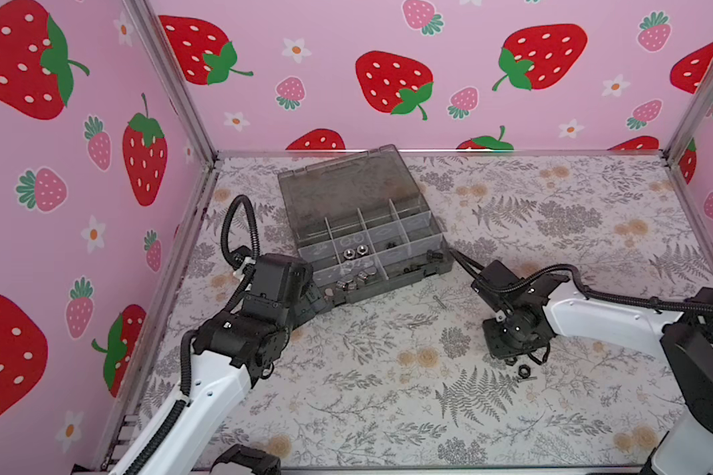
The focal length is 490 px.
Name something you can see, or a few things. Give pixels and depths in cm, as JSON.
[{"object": "silver wing nut", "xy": [347, 285], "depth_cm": 98.2}, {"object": "clear plastic organizer box", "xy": [366, 226], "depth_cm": 102.2}]
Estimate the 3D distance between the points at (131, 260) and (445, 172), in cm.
70.6
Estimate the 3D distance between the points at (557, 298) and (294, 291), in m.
0.346
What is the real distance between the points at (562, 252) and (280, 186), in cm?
66.2
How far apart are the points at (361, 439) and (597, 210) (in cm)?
70.6
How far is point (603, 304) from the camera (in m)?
0.582
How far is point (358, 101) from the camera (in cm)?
115.3
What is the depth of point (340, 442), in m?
0.816
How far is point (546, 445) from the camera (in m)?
0.808
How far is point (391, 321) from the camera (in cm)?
95.1
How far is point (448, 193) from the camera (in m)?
1.158
